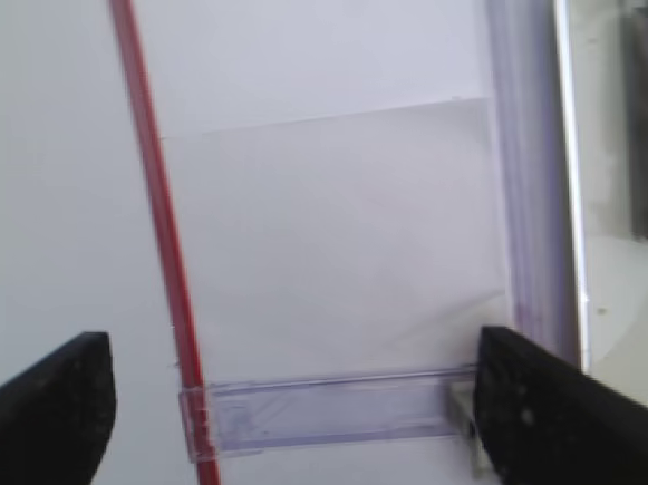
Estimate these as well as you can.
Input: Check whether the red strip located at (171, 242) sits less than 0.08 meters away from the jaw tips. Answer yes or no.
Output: No.
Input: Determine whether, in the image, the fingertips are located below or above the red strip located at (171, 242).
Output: Below.
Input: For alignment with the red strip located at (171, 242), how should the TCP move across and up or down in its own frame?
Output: 0.059 meters left / 0.027 meters down.
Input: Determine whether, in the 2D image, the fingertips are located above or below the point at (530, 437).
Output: Above.
